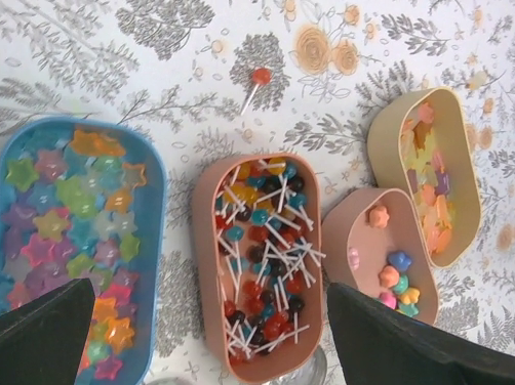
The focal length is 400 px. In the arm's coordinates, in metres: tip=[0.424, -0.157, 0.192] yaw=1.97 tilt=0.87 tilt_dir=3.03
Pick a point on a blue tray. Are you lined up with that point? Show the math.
Blue tray: at (48, 132)
Going straight down, the gripper lands at: (99, 236)
Offset right in the image ~ -0.031 m
Offset up in the image ~ 0.068 m
Image right, in the arm's axes = (cos(yaw), sin(yaw)) = (cos(1.97), sin(1.97)) = (-0.389, 0.921)
Image up, in the arm's axes = (-sin(yaw), cos(yaw)) = (-0.921, -0.389)
Move = offset right * image right + offset up * image up = -0.031 * (-0.389, 0.921) + 0.068 * (-0.921, -0.389) = (-0.051, -0.055) m
Goal = tip + move = (0.424, -0.157) + (-0.051, -0.055) = (0.373, -0.212) m
Length of the move = sqrt((-0.051)**2 + (-0.055)**2) = 0.075 m
Lined up (within 0.02 m)? 0.075 >= 0.02, so no
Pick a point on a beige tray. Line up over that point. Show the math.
Beige tray: at (383, 144)
Going straight down, the gripper lands at: (99, 236)
Offset right in the image ~ 0.265 m
Offset up in the image ~ 0.074 m
Image right, in the arm's axes = (cos(yaw), sin(yaw)) = (cos(1.97), sin(1.97)) = (-0.389, 0.921)
Image up, in the arm's axes = (-sin(yaw), cos(yaw)) = (-0.921, -0.389)
Move = offset right * image right + offset up * image up = 0.265 * (-0.389, 0.921) + 0.074 * (-0.921, -0.389) = (-0.171, 0.215) m
Goal = tip + move = (0.424, -0.157) + (-0.171, 0.215) = (0.253, 0.058) m
Length of the move = sqrt((-0.171)**2 + 0.215**2) = 0.275 m
Lined up before moving (within 0.02 m)? 0.275 >= 0.02, so no
